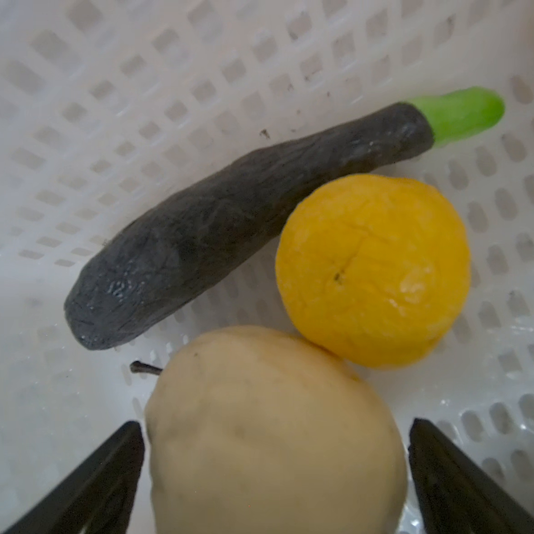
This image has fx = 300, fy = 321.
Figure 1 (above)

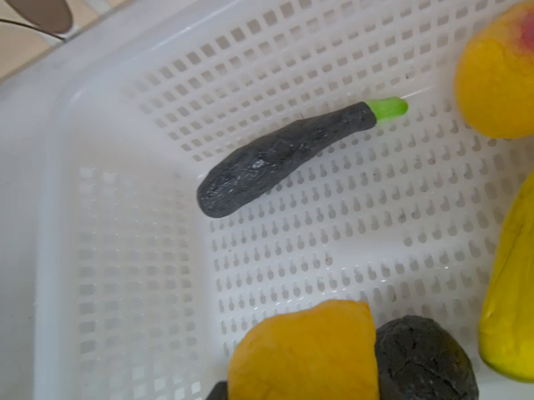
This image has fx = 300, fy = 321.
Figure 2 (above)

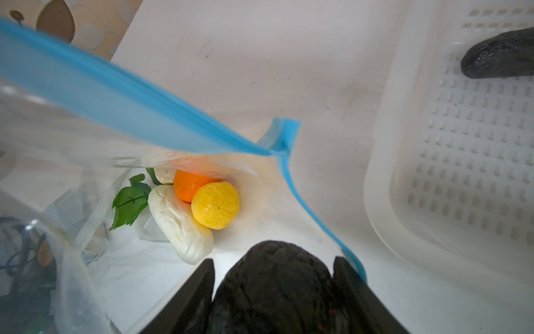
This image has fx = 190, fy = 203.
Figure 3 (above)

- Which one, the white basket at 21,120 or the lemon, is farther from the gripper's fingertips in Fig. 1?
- The white basket
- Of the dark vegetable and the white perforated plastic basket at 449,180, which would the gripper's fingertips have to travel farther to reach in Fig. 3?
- The white perforated plastic basket
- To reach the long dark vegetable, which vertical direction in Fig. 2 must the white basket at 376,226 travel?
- Up
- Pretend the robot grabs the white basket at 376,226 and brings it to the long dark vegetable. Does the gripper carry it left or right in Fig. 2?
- Left
